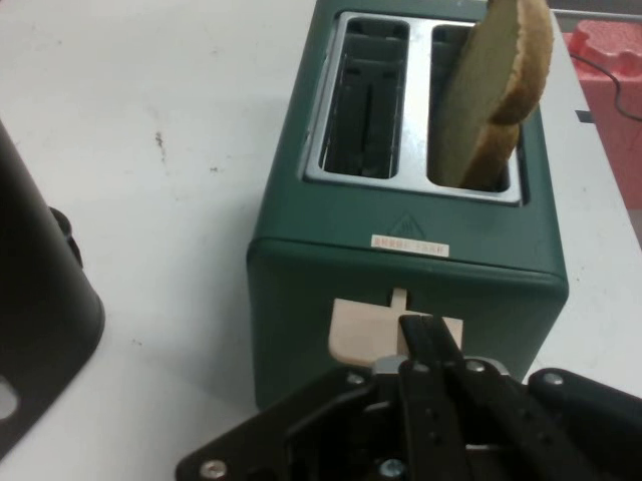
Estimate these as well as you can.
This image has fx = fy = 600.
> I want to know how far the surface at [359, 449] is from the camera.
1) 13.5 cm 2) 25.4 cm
1
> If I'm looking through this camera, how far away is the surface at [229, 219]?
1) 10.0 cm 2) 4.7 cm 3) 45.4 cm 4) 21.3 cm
3
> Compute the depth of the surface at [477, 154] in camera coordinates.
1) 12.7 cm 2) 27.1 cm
2
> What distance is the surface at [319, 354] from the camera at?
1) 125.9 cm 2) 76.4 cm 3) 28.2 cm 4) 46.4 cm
3
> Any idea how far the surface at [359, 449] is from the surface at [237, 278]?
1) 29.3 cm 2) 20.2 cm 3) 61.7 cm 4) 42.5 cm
1
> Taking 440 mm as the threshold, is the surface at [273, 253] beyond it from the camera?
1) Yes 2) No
2
